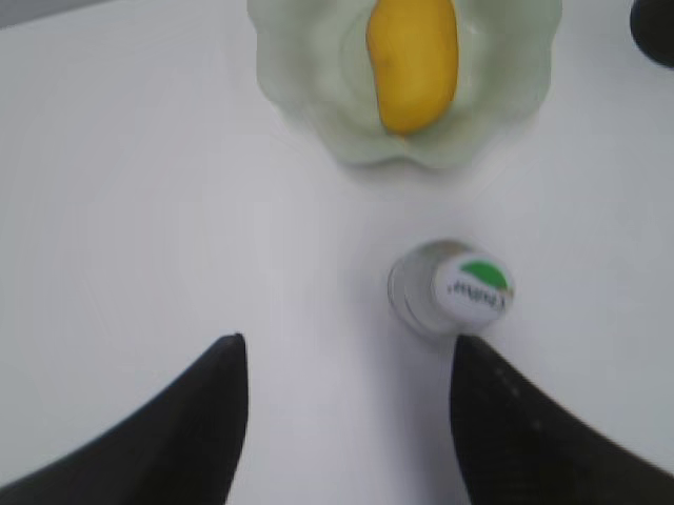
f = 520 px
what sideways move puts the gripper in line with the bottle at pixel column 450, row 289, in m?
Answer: right 0.04 m
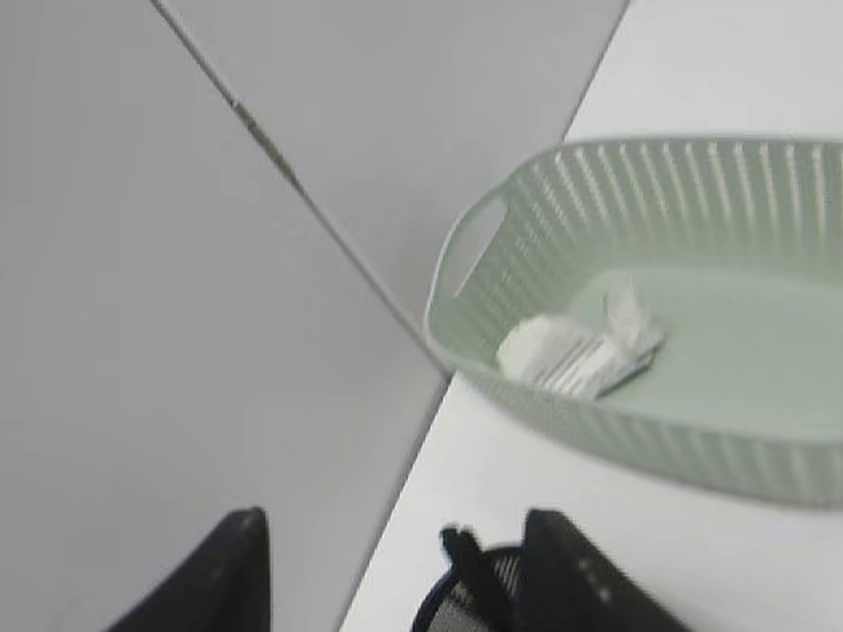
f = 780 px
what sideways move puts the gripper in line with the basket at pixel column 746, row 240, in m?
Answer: right 0.19 m
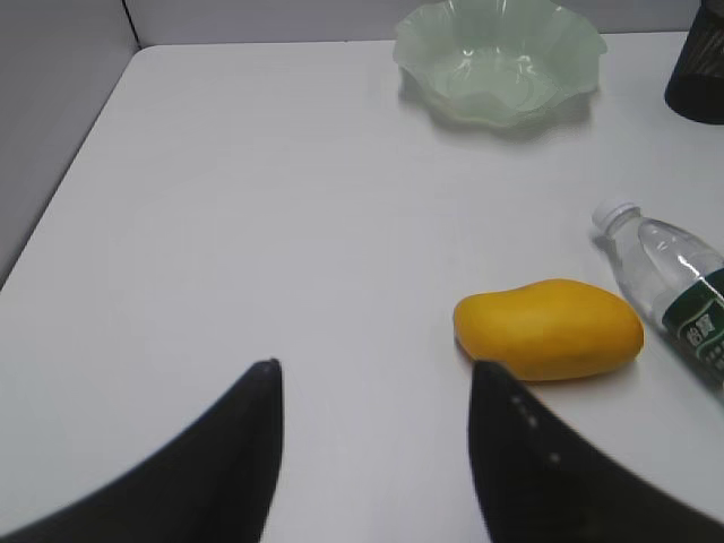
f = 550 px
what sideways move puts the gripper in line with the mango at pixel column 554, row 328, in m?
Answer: right 0.11 m
